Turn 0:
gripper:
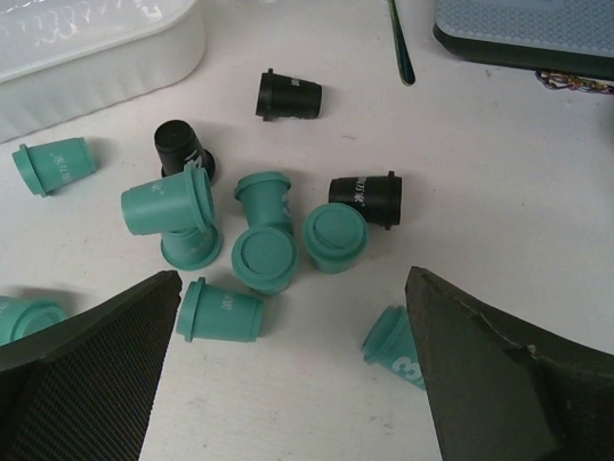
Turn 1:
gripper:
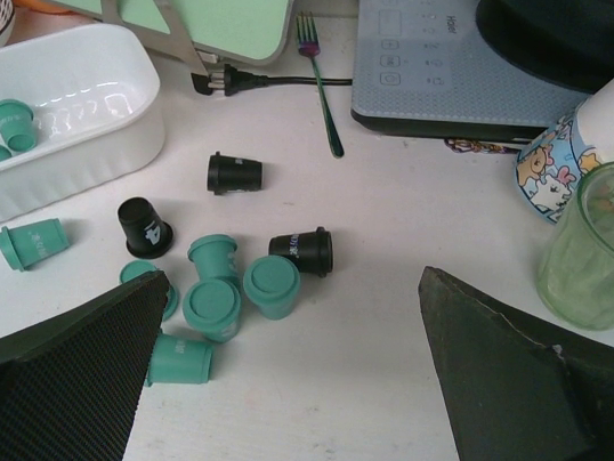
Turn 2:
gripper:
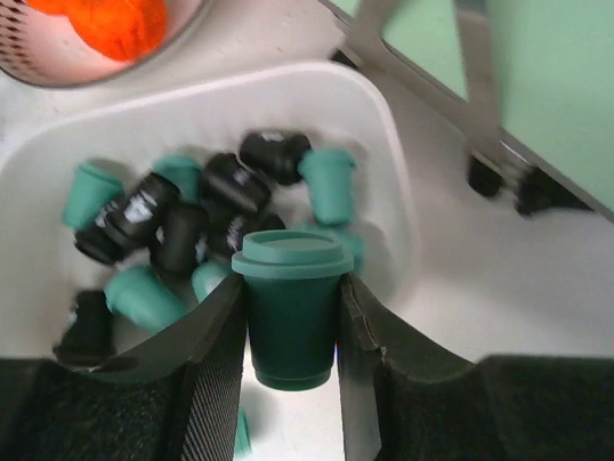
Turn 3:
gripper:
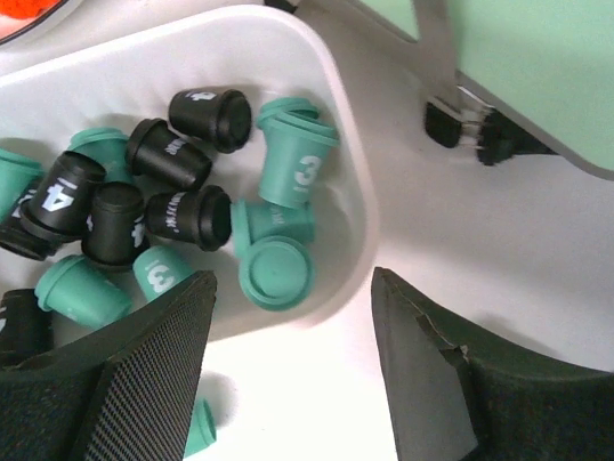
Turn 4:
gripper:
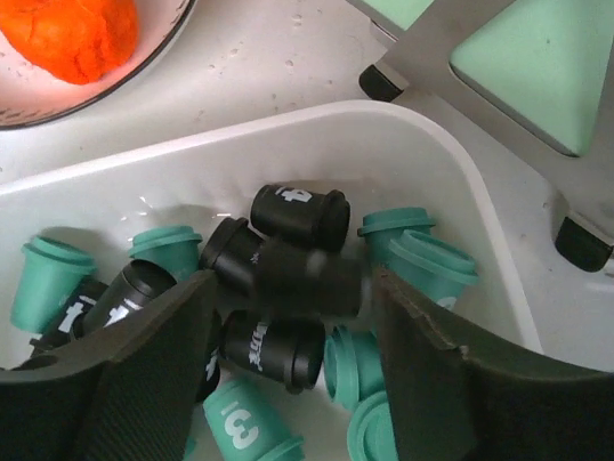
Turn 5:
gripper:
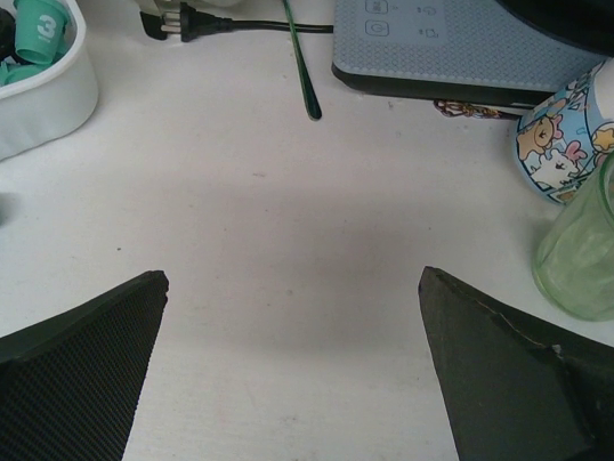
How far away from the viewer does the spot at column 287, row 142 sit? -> 13.3 inches
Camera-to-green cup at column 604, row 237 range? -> 8.6 inches
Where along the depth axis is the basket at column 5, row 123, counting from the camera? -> 11.1 inches
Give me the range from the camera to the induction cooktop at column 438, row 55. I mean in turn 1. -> 16.1 inches
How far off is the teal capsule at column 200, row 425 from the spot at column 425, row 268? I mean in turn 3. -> 5.6 inches
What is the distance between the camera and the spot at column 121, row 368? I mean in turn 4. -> 3.1 inches
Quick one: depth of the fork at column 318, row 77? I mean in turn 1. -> 18.2 inches
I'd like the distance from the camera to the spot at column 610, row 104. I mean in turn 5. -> 9.9 inches
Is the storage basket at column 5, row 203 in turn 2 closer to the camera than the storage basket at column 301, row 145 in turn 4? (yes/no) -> no
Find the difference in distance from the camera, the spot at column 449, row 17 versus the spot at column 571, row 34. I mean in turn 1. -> 4.3 inches
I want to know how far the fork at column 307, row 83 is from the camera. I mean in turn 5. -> 14.4 inches
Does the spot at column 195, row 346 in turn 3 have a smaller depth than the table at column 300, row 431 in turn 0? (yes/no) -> yes
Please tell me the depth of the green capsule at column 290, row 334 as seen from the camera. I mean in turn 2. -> 5.3 inches
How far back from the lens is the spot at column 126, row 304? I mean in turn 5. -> 4.6 inches
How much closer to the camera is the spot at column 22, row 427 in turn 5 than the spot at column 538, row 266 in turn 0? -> 8.2 inches
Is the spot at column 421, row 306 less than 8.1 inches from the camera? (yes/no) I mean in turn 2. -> no
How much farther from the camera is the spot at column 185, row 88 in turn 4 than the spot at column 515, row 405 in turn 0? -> 7.4 inches
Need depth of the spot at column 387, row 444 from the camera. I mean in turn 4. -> 6.6 inches
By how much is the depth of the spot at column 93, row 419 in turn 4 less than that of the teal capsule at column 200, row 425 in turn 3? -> 6.1 inches
